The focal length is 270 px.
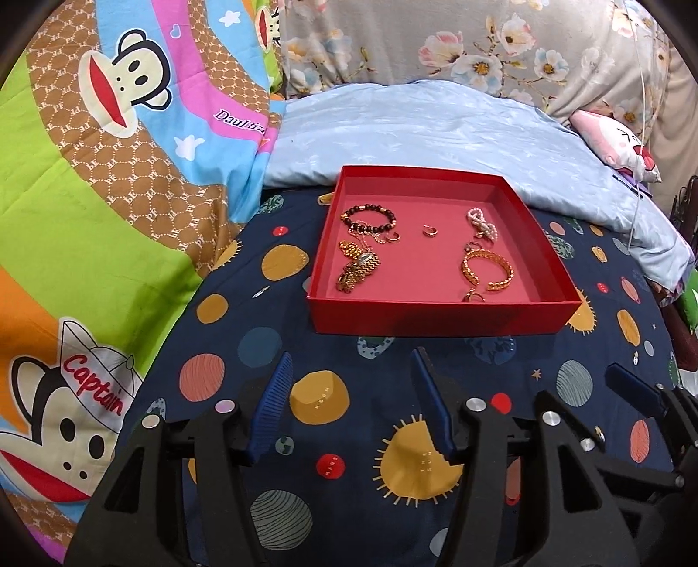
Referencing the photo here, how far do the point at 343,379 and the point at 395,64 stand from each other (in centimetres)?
112.9

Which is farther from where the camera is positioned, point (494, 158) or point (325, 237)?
point (494, 158)

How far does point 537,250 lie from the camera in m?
0.25

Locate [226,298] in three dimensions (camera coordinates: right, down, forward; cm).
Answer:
(-12.9, 1.6, 26.2)

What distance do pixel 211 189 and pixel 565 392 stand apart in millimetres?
486

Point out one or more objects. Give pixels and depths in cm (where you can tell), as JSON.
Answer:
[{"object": "gold chain-link cuff bangle", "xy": [486, 271]}, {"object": "gold link watch", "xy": [359, 271], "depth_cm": 25.9}, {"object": "small gold ring", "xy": [429, 230]}, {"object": "shallow red cardboard tray", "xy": [441, 311], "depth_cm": 18.9}, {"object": "dark beaded bracelet", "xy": [369, 218]}, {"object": "dark blue planet-print bedsheet", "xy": [319, 440], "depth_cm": 16.7}]

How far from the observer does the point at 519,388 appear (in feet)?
0.59

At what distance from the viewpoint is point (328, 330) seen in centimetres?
22.2

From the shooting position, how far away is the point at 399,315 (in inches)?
7.77

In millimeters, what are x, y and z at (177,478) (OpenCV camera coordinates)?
(-52, 59, 52)

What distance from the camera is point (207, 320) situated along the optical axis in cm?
24.2

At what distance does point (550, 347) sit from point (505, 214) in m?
0.20

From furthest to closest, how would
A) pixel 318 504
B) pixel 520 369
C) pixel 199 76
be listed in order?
pixel 199 76
pixel 520 369
pixel 318 504

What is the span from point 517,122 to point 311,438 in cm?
103.8

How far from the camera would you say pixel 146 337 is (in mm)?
210

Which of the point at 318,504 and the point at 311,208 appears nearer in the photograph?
the point at 318,504

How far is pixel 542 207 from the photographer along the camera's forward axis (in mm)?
345

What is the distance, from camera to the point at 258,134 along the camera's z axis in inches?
16.70
